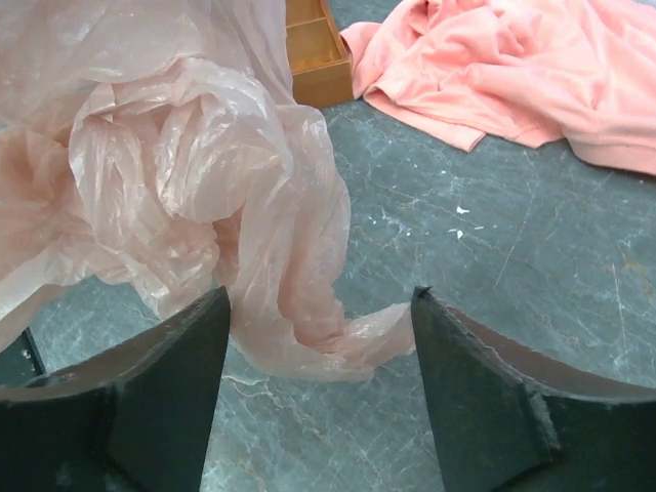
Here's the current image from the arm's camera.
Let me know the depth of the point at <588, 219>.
Along the camera's viewing axis, the point at <588, 219> is 363 mm out.
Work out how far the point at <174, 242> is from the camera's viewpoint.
The depth of the point at <174, 242> is 150 mm.
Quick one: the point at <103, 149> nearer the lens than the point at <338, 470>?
yes
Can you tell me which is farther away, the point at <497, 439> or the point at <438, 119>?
From the camera's viewpoint, the farther of the point at <497, 439> and the point at <438, 119> is the point at <438, 119>.
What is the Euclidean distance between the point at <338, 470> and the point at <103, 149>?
As the crow flies, the point at <338, 470> to the point at <103, 149> is 239 mm.
